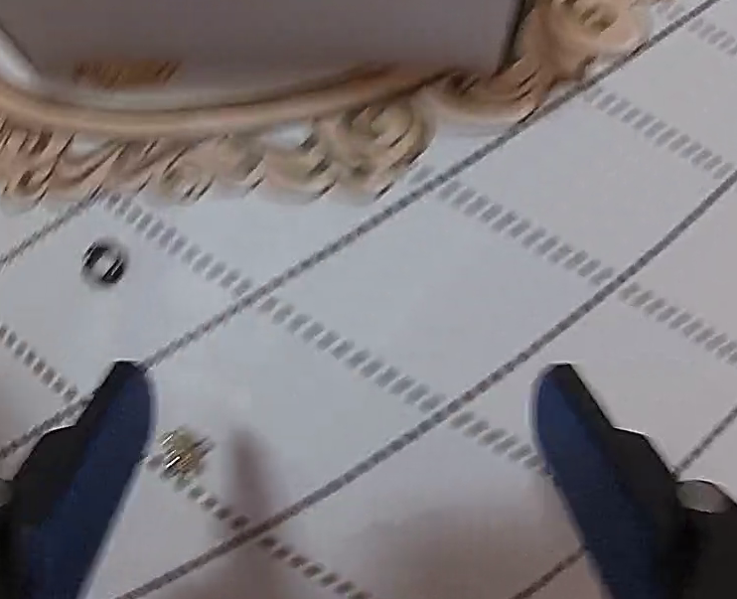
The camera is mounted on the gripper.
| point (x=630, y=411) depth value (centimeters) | 16 |
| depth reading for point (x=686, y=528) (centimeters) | 7 |
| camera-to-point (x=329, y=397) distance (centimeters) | 17 |
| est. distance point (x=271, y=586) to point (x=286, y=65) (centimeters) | 16 |
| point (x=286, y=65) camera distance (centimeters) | 19 |
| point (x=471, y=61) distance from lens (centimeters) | 18 |
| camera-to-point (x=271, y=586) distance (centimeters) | 16 |
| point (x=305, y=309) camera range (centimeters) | 17 |
